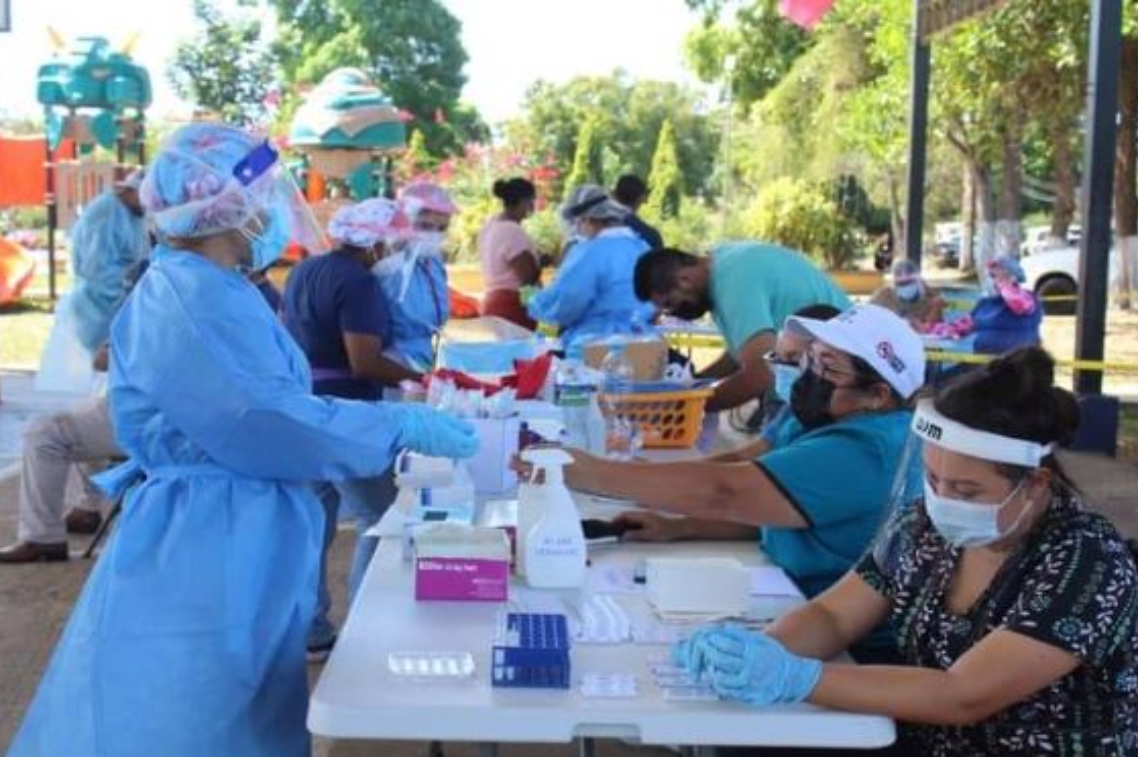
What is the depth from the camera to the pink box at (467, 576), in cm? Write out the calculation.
Opposite edges: (414, 578), (508, 580)
Physical size parallel to the image plane ≈ 17.6 cm
Apparent size = √((508 - 414)² + (580 - 578)²) = 94 px
Focal length ≈ 1380 px
Depth = focal length × physical size / apparent size = 1380 × 17.6 / 94 = 258.4 cm
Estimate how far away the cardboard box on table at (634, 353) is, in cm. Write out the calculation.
Opposite edges: (581, 357), (667, 356)
Physical size parallel to the image plane ≈ 31.4 cm
Apparent size = √((667 - 581)² + (357 - 356)²) = 86 px
Depth = focal length × physical size / apparent size = 1380 × 31.4 / 86 = 503.9 cm
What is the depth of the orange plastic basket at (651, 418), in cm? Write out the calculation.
Opposite edges: (598, 400), (711, 392)
Physical size parallel to the image plane ≈ 36.8 cm
Apparent size = √((711 - 598)² + (400 - 392)²) = 113 px
Depth = focal length × physical size / apparent size = 1380 × 36.8 / 113 = 449.4 cm
